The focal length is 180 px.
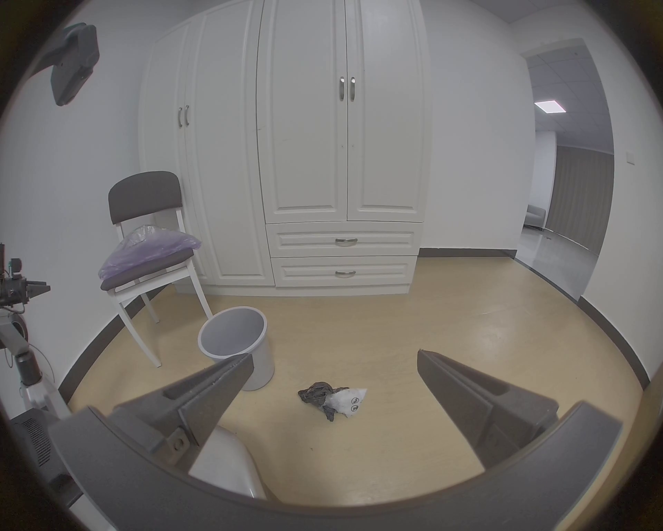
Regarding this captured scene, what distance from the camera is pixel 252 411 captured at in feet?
1.53

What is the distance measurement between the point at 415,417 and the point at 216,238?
3.860 feet

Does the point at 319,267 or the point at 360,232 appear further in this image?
the point at 319,267

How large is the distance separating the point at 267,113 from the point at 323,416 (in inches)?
46.03

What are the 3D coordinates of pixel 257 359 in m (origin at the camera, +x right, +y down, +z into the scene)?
(-0.220, 0.279, 0.478)

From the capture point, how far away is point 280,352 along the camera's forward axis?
2.281 feet

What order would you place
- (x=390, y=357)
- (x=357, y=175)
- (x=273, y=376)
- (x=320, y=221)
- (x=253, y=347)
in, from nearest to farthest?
(x=253, y=347), (x=273, y=376), (x=390, y=357), (x=357, y=175), (x=320, y=221)

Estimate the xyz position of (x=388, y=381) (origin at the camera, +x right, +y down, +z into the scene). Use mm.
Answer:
(210, 420, 571)

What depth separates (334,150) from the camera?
0.69 meters

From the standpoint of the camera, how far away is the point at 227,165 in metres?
0.70

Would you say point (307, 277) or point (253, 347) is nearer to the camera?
point (253, 347)

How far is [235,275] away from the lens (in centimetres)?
97.1

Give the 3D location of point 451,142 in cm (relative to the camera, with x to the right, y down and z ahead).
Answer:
(96.6, -99.0, 109.6)

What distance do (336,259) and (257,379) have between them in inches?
25.52

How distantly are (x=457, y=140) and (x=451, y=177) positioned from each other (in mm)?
317

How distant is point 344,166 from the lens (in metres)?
0.73

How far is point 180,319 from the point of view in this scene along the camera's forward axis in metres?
0.82

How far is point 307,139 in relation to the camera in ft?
2.20

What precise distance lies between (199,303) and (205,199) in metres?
0.64

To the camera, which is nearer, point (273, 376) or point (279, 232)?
point (273, 376)

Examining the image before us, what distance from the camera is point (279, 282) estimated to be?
993 millimetres

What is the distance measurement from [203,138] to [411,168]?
1.00m

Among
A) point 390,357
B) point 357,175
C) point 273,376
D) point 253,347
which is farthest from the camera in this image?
point 357,175
